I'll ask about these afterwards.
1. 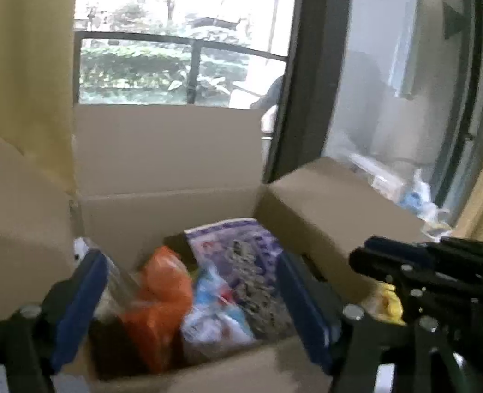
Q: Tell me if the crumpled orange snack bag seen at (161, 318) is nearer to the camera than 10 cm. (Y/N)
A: N
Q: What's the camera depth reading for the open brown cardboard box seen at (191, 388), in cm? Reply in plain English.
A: The estimated depth of the open brown cardboard box seen at (191, 388) from the camera is 14.5 cm.
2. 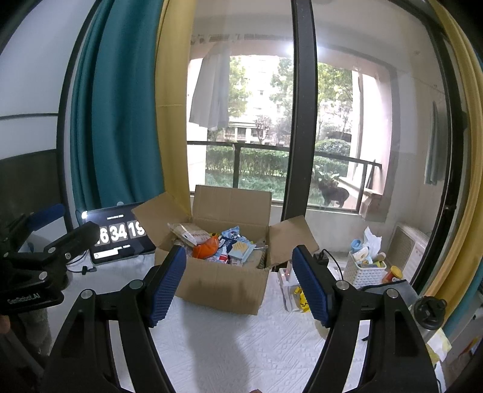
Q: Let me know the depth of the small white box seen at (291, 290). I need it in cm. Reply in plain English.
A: The z-distance from the camera to the small white box seen at (291, 290) is 44.3 cm.
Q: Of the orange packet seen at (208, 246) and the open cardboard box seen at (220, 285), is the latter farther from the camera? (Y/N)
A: N
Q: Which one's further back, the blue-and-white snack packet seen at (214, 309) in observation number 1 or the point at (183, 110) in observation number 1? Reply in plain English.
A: From the camera's viewpoint, the farther of the blue-and-white snack packet seen at (214, 309) in observation number 1 and the point at (183, 110) in observation number 1 is the point at (183, 110) in observation number 1.
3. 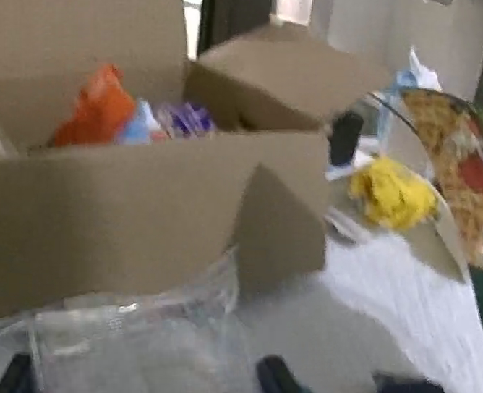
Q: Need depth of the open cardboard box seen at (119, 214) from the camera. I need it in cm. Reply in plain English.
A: The estimated depth of the open cardboard box seen at (119, 214) from the camera is 25.8 cm.
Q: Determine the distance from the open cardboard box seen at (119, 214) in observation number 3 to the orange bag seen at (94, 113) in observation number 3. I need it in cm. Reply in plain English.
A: Taking depth into account, the open cardboard box seen at (119, 214) in observation number 3 and the orange bag seen at (94, 113) in observation number 3 are 8.1 cm apart.
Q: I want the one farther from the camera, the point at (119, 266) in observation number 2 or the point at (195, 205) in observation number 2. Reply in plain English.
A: Checking the point at (119, 266) in observation number 2 against the point at (195, 205) in observation number 2, the farther from the camera turns out to be the point at (195, 205) in observation number 2.
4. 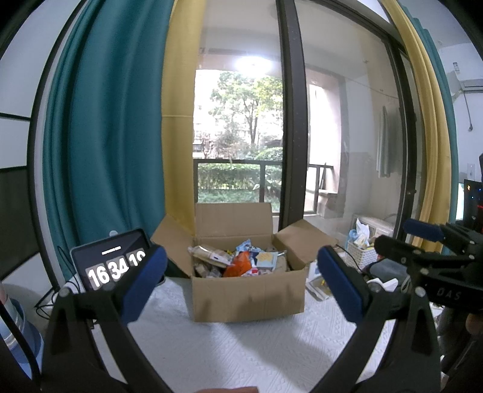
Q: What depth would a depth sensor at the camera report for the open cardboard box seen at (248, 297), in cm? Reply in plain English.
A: The distance from the camera to the open cardboard box seen at (248, 297) is 35.5 cm.
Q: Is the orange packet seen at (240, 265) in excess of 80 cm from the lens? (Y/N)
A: N
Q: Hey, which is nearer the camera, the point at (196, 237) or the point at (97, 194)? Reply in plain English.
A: Comparing how far the point at (196, 237) and the point at (97, 194) are from the camera, the nearer is the point at (97, 194).
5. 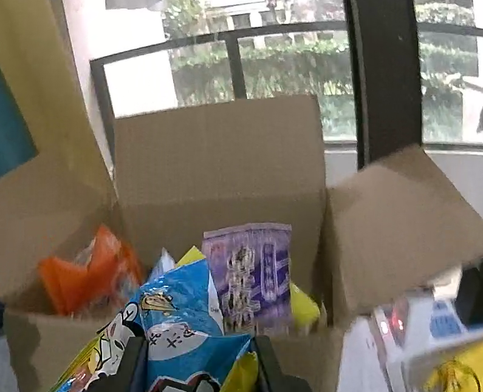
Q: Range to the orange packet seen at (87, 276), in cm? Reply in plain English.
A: In this image, the depth of the orange packet seen at (87, 276) is roughly 28.2 cm.
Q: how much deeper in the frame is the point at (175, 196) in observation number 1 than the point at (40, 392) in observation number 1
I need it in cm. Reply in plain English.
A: How much farther the point at (175, 196) in observation number 1 is than the point at (40, 392) in observation number 1 from the camera: 31.8 cm.
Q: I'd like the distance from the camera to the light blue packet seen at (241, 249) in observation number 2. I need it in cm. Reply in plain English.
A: The light blue packet seen at (241, 249) in observation number 2 appears at a camera distance of 47.5 cm.
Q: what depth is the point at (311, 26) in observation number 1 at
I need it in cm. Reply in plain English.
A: Along the camera's viewing axis, the point at (311, 26) in observation number 1 is 36.1 cm out.
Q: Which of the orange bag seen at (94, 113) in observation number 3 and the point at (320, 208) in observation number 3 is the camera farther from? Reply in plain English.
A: Comparing the point at (320, 208) in observation number 3 and the orange bag seen at (94, 113) in observation number 3, the more distant object is the point at (320, 208) in observation number 3.
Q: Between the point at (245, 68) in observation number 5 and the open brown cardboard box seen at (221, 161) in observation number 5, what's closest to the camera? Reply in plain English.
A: In the comparison between the point at (245, 68) in observation number 5 and the open brown cardboard box seen at (221, 161) in observation number 5, the closer to the camera is the open brown cardboard box seen at (221, 161) in observation number 5.
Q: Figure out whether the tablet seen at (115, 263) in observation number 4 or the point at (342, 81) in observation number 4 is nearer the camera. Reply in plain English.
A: Between the tablet seen at (115, 263) in observation number 4 and the point at (342, 81) in observation number 4, the nearer to the camera turns out to be the tablet seen at (115, 263) in observation number 4.
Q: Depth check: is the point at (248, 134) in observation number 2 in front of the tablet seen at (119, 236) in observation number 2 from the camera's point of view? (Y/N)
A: N
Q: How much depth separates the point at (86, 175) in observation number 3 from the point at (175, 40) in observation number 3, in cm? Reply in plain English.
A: Compared with the point at (86, 175) in observation number 3, the point at (175, 40) in observation number 3 is farther from the lens by 26.5 cm.
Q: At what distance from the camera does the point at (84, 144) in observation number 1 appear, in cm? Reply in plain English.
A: The z-distance from the camera to the point at (84, 144) in observation number 1 is 28.8 cm.
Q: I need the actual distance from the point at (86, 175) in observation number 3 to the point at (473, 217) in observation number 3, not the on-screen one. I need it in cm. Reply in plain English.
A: The vector from the point at (86, 175) in observation number 3 to the point at (473, 217) in observation number 3 has a length of 20.3 cm.
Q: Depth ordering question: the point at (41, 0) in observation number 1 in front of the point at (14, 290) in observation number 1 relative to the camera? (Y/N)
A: N
